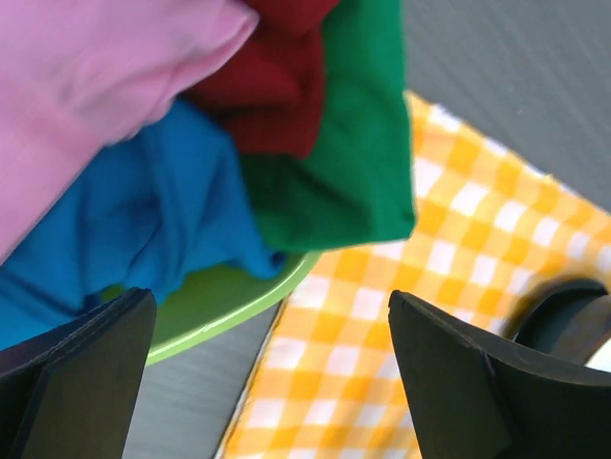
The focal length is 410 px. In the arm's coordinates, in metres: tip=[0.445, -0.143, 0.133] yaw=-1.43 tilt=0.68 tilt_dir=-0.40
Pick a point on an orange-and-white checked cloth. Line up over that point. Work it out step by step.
Orange-and-white checked cloth: pixel (322, 428)
Going straight down, the gripper lands at: (240, 269)
Gap right in the picture ≈ 0.092 m
Gap up in the picture ≈ -0.184 m
Picture right, in the arm's axes = (cos(yaw), sin(yaw)) = (cos(-1.43), sin(-1.43)) = (0.140, -0.990)
Picture up, in the arm's axes = (-sin(yaw), cos(yaw)) = (0.990, 0.140)
Move = gap right × picture right + gap up × picture up = 0.092 × (0.140, -0.990) + (-0.184) × (0.990, 0.140) = (-0.169, -0.117) m
New position = tip + move = (0.445, -0.143) + (-0.169, -0.117) = (0.276, -0.260) m
Length of the move = √((-0.169)² + (-0.117)²) = 0.206 m
Lined up to begin with (within 0.02 m)? 0.206 ≥ 0.02, so no
